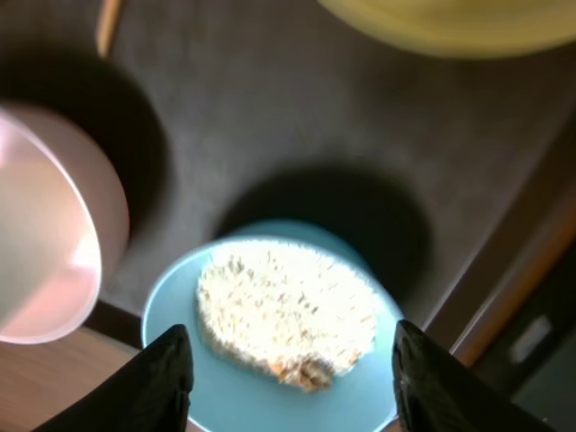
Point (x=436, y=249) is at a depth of 18.8 centimeters.
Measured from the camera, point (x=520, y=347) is 19.1 centimeters away.
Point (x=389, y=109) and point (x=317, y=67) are 3.6 centimeters apart.
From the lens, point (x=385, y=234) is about 18.9 centimeters away.
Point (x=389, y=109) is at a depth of 16.9 centimeters.
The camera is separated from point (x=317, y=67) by 16.7 centimeters.
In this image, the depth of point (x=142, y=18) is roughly 16.9 centimeters.
